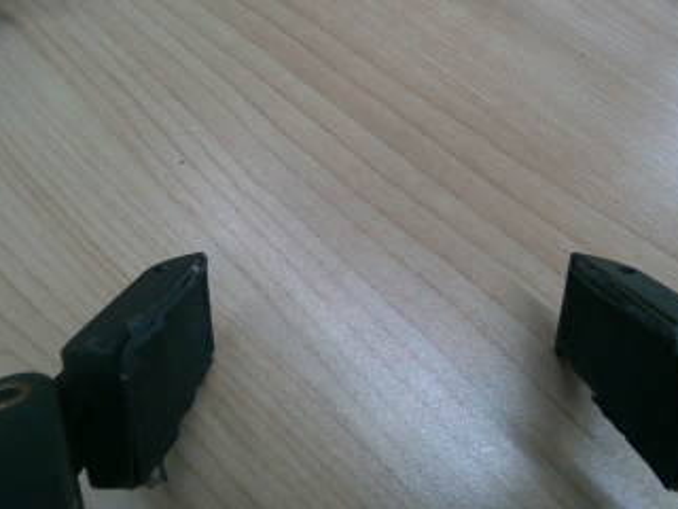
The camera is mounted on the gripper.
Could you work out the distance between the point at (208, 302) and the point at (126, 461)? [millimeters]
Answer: Between the point at (208, 302) and the point at (126, 461), the distance is 32 mm.
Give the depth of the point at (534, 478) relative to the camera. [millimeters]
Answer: The camera's distance to the point at (534, 478) comes out to 90 mm.
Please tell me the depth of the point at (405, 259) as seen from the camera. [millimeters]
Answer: The camera sees the point at (405, 259) at a depth of 114 mm.
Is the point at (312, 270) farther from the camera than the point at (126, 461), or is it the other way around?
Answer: Measured from the camera, the farther of the point at (312, 270) and the point at (126, 461) is the point at (312, 270).
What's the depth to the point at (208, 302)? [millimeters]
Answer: Relative to the camera, the point at (208, 302) sits at a depth of 88 mm.
